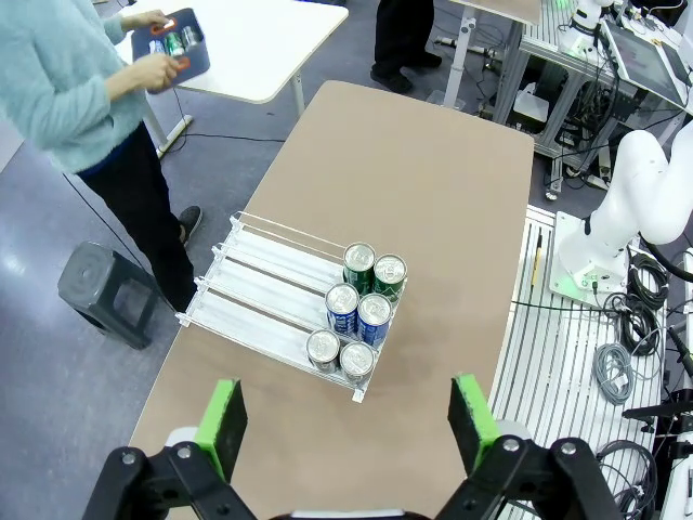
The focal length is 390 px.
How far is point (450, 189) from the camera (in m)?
0.850
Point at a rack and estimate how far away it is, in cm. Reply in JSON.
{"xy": [265, 293], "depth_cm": 74.0}
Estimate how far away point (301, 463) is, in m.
0.612
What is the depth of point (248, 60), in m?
1.090
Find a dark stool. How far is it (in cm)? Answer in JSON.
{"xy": [109, 293], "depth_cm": 131.3}
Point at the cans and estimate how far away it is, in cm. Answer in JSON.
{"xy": [360, 314], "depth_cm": 57.6}
